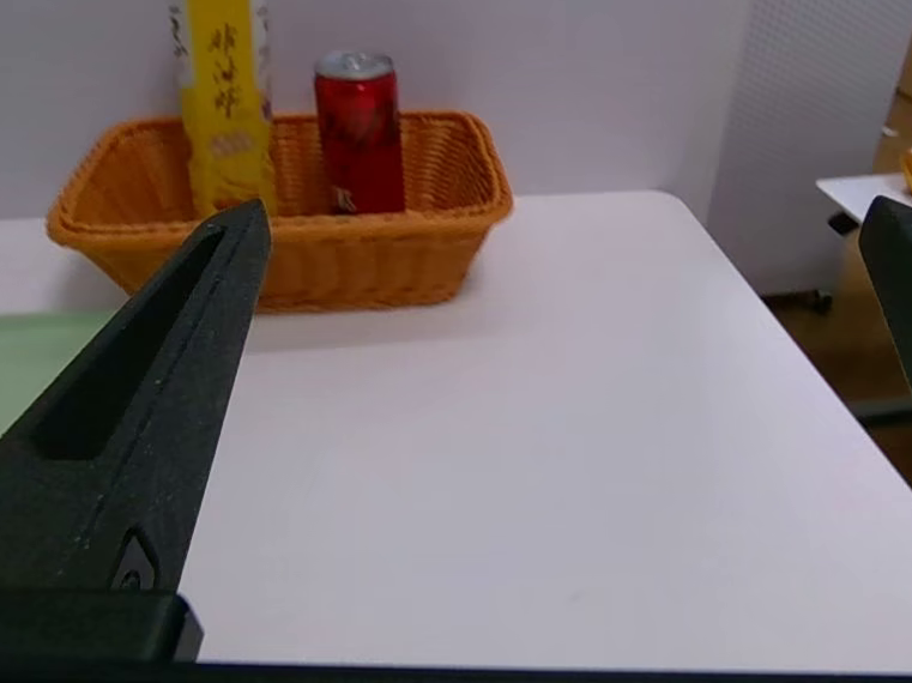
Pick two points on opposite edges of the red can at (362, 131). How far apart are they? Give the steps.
Actual size ≈ 5.2 cm
Edges: (322, 135), (399, 129)
Apparent size = sqrt((399 - 322)^2 + (135 - 129)^2) = 77 px
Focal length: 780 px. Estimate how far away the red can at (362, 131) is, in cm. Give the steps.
Distance = focal length * actual size / apparent size = 780 * 5.2 / 77 = 52.7 cm
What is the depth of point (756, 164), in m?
1.37
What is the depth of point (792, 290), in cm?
152.3
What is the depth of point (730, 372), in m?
0.51
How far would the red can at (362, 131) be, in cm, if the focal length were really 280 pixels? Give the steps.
Distance = focal length * actual size / apparent size = 280 * 5.2 / 77 = 18.9 cm
